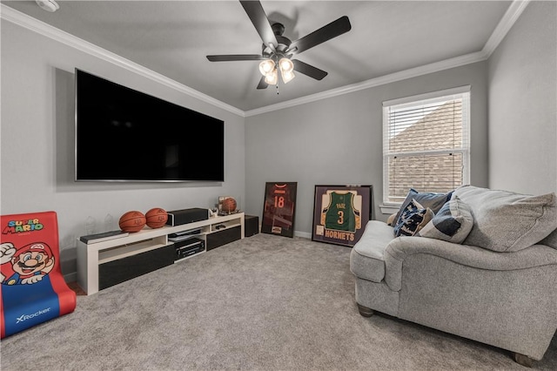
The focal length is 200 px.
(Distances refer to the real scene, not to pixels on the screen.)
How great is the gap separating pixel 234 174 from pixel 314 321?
10.3 feet

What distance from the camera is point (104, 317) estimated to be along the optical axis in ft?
4.96

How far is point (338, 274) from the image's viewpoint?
217cm

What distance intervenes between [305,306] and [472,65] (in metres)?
3.28

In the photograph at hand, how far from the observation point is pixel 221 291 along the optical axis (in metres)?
1.86

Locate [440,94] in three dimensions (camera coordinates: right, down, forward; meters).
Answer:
(2.06, -1.15, 2.60)

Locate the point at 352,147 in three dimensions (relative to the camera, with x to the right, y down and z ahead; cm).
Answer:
(118, -60, 324)

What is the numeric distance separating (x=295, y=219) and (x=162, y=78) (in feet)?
9.85

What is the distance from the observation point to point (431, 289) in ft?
4.16

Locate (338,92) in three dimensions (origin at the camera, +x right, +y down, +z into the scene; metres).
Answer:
(0.96, -1.50, 3.31)

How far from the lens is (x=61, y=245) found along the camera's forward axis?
208 centimetres

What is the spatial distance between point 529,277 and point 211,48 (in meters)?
3.12

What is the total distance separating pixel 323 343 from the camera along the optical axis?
126 centimetres

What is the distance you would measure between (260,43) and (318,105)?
159 centimetres

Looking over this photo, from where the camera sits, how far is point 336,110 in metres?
3.36

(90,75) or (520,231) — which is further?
(90,75)

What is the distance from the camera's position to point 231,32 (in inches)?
80.1

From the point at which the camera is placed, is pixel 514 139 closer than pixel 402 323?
No

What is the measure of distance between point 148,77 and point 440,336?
3.97 meters

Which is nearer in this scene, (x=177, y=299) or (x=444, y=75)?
(x=177, y=299)

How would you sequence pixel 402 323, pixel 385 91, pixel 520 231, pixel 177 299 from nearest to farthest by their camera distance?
pixel 520 231 → pixel 402 323 → pixel 177 299 → pixel 385 91

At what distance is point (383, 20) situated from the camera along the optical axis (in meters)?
1.89

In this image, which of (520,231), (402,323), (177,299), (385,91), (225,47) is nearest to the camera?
(520,231)
